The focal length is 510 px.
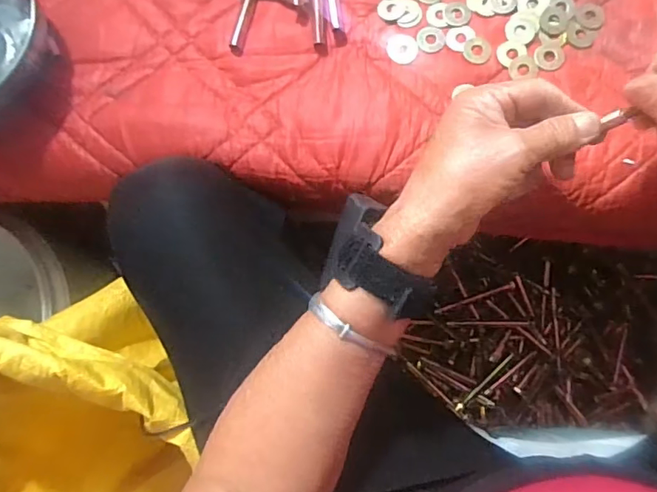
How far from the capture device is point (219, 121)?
39.1cm

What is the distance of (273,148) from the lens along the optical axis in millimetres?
386

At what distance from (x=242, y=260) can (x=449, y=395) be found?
1.329 feet

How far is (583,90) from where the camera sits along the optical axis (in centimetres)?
35.9

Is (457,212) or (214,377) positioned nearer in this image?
(457,212)

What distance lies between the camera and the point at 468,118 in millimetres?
283

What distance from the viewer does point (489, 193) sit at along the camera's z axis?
27.0cm

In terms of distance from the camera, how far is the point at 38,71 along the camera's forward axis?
403mm

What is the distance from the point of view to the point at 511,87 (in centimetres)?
28.6

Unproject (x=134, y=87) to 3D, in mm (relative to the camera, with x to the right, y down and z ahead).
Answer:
(-155, -128, 412)

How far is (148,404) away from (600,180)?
0.386 meters

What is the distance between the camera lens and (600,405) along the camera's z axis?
69.6 cm

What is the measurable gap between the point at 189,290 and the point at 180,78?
171mm

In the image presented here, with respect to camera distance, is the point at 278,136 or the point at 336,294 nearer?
the point at 336,294

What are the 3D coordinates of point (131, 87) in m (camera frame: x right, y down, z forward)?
(-0.158, -0.128, 0.412)

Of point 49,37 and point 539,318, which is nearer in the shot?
point 49,37

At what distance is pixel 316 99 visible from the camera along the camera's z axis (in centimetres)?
38.6

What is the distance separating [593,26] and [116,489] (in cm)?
67.3

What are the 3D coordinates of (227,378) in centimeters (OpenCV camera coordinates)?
(-7.5, 9.9, 38.9)

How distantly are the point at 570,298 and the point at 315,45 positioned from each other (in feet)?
1.561

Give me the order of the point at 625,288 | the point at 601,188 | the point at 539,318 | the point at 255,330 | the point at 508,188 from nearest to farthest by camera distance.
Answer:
the point at 508,188 < the point at 601,188 < the point at 255,330 < the point at 539,318 < the point at 625,288

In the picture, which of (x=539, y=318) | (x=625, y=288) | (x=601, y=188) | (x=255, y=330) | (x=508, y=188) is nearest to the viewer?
(x=508, y=188)

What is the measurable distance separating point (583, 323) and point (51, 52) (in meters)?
0.657
